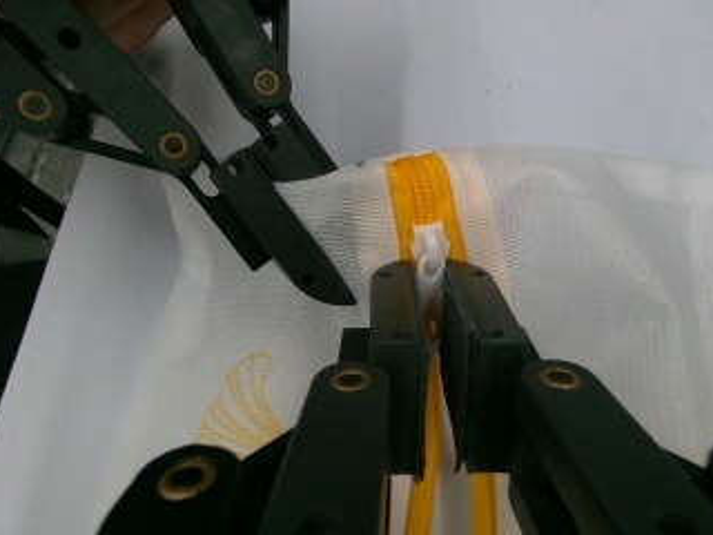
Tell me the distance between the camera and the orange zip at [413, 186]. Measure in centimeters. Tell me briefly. 9.1 centimetres or so.
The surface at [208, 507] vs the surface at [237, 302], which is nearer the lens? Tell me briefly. The surface at [208, 507] is closer.
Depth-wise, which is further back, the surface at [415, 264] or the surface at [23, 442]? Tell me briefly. The surface at [23, 442].
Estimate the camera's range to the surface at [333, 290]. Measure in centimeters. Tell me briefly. Depth: 10.5 centimetres.
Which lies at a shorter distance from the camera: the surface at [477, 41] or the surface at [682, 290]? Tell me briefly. The nearer one is the surface at [682, 290].
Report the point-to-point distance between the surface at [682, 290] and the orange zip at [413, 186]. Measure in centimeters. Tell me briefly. I'd say 8.7 centimetres.
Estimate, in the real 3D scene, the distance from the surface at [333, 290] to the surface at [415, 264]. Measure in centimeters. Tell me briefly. Around 2.1 centimetres, point to point.
